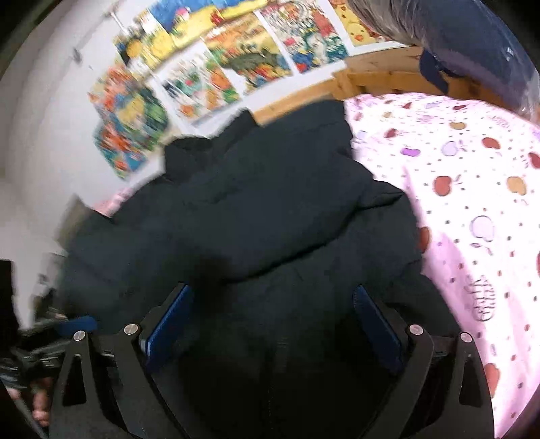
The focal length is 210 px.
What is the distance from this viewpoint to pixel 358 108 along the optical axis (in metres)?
0.260

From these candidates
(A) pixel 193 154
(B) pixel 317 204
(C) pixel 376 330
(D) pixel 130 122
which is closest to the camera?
(C) pixel 376 330

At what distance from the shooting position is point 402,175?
0.424 ft

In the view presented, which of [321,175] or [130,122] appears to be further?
[130,122]

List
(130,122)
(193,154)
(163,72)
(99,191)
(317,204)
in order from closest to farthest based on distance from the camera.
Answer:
(317,204)
(193,154)
(163,72)
(130,122)
(99,191)

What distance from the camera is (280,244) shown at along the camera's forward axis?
0.437ft

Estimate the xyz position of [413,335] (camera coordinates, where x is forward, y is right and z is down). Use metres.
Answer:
(0.059, 0.055, 0.042)

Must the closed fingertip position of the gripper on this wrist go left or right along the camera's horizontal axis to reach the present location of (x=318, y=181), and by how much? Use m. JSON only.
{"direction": "right", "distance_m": 0.031}

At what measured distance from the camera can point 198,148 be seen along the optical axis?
14.28 inches

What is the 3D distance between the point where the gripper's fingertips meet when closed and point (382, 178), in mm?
113

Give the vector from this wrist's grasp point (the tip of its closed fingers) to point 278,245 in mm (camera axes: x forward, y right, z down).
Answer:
(4, 3, -25)

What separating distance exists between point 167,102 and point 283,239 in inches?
36.71

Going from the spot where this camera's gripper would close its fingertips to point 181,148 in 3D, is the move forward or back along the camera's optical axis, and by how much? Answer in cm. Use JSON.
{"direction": "forward", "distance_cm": 22.9}

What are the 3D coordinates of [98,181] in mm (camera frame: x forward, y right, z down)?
(899, -1033, -276)

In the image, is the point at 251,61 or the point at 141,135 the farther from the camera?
the point at 141,135

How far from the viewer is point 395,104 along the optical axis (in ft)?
0.661

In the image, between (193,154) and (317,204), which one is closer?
(317,204)

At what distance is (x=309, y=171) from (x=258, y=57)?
0.808 metres

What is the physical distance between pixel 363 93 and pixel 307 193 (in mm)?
739

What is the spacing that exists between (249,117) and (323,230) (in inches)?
11.47

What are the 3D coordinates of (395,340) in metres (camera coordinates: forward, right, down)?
(0.059, 0.046, 0.042)

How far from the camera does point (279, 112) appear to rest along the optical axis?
729 millimetres

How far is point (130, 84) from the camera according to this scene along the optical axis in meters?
0.617

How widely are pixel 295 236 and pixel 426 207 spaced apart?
0.087 metres

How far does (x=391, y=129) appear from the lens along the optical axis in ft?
0.566

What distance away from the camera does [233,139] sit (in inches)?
12.90

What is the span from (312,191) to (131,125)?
104.5cm
